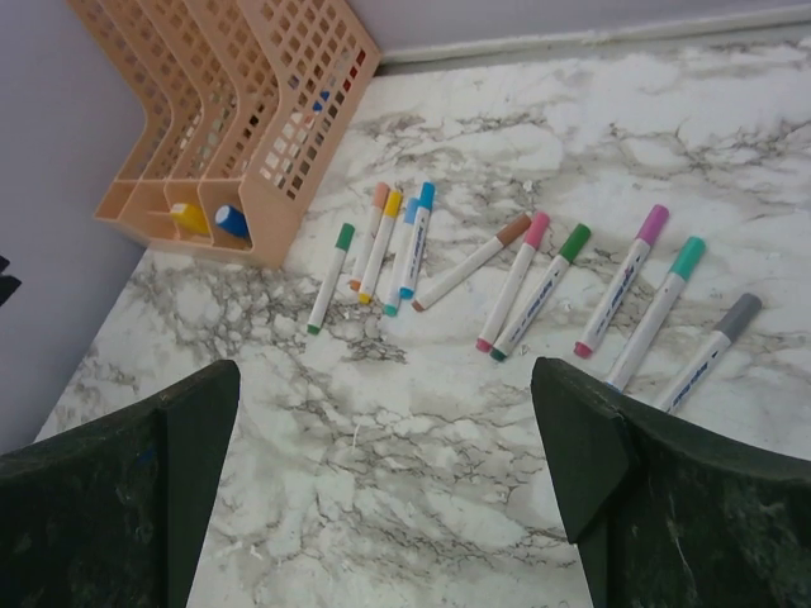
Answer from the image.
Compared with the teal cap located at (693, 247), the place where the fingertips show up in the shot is lower.
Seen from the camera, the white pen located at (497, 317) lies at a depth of 38.5 centimeters.
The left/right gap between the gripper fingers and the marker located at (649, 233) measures 18.0 centimeters right.
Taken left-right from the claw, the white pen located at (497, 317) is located 7.8 centimeters right.
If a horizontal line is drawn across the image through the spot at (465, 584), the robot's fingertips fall above it.
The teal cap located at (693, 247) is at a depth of 33.0 centimeters.
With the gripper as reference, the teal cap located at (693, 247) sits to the right.
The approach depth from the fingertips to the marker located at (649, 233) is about 17.9 centimeters.
